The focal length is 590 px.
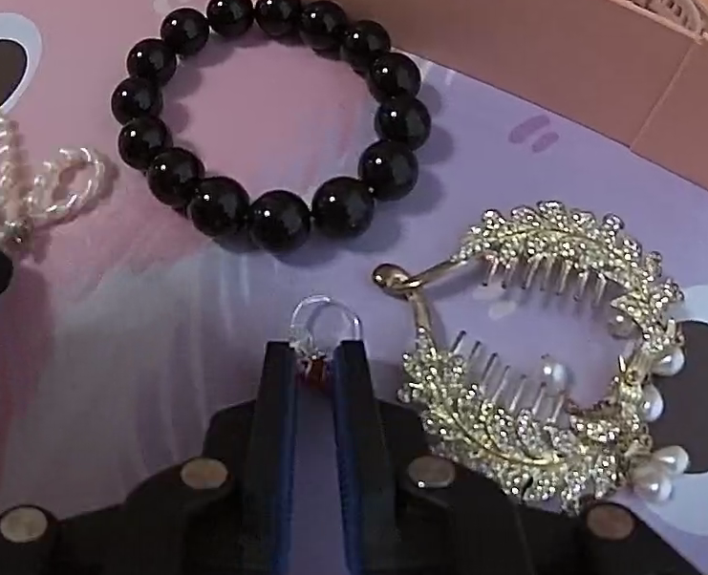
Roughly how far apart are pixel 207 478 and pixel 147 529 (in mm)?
14

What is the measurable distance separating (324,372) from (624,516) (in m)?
0.075

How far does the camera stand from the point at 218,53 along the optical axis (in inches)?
6.72

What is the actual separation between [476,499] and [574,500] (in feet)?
0.162

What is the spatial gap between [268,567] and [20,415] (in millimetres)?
91

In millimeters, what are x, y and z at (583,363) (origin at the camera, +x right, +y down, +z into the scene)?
(56, 20, 135)

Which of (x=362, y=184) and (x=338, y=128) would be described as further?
(x=338, y=128)

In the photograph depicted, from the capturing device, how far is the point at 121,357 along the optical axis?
0.443ft

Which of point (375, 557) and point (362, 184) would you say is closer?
point (375, 557)

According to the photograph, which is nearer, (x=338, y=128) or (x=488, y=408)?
(x=488, y=408)

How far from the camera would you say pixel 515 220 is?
0.469ft

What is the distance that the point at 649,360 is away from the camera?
0.412 feet

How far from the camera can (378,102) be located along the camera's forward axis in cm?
15.9

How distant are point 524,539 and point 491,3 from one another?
12.7 cm

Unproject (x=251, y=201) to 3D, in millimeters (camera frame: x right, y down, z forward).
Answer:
(-27, -23, 151)

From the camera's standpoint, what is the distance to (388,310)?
141 millimetres

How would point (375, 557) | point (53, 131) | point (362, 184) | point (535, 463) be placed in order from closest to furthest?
1. point (375, 557)
2. point (535, 463)
3. point (362, 184)
4. point (53, 131)

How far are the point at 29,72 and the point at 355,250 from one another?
0.131 meters

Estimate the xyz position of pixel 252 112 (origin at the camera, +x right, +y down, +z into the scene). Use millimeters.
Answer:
(-29, -50, 162)

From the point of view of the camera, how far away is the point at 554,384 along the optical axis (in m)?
0.129

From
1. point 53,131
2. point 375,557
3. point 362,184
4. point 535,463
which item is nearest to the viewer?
point 375,557

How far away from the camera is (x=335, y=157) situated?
0.156 m

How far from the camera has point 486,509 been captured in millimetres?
78
